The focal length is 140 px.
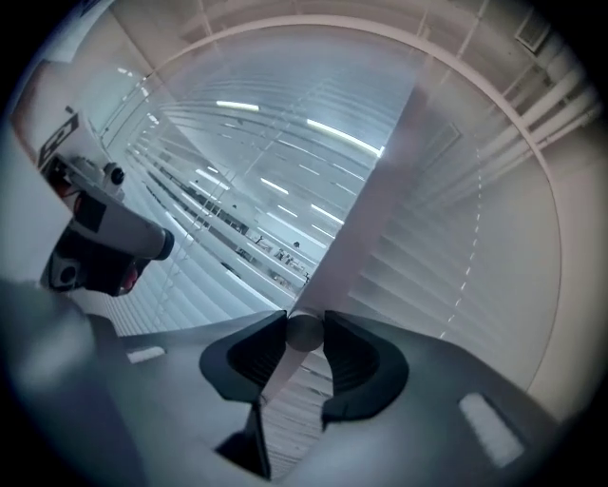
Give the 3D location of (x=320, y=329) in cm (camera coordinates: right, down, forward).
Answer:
(1.2, 6.8, 9.9)

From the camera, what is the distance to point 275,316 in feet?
0.311

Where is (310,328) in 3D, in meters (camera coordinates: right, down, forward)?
(0.004, 0.067, 0.099)

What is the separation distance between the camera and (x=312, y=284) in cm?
10.8

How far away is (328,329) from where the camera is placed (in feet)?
0.316

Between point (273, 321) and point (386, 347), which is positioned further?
point (273, 321)

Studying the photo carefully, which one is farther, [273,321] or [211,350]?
[273,321]

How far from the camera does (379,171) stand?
118 millimetres

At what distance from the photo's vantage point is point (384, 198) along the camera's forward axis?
0.115 m

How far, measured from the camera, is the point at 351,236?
11.0cm

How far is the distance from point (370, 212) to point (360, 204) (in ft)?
0.036

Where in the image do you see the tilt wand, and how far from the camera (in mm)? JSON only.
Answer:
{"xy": [304, 336], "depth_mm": 99}

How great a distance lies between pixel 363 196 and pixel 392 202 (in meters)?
0.029

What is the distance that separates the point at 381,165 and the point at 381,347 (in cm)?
14.3

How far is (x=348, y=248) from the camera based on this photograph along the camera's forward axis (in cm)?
10.9

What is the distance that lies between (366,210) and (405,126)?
0.133 metres

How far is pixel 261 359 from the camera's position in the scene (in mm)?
72

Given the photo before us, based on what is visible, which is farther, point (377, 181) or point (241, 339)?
point (377, 181)
